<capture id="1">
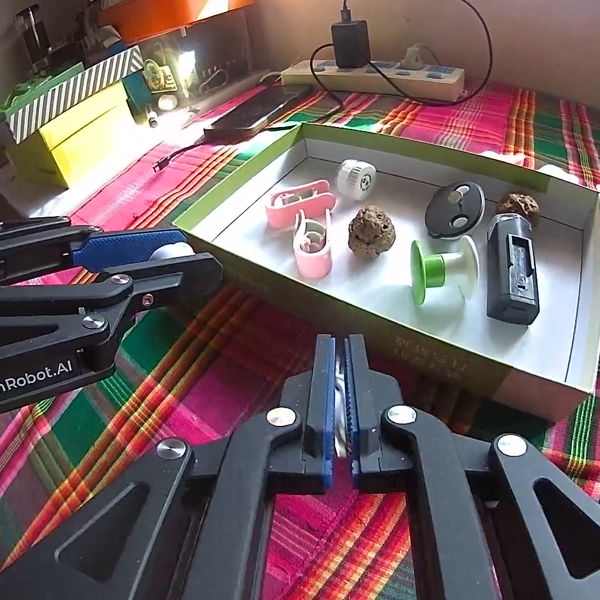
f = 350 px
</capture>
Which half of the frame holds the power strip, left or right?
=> right
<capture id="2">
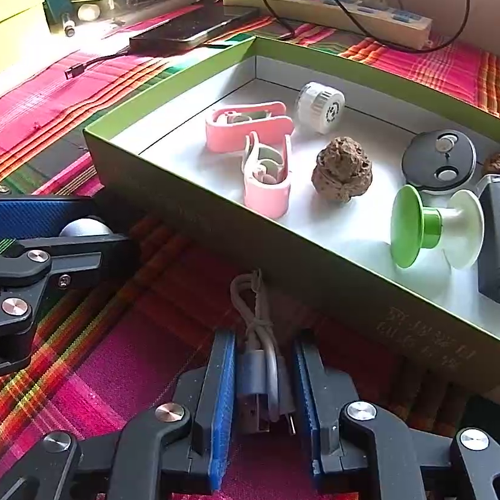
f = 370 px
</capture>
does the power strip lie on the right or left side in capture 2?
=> right
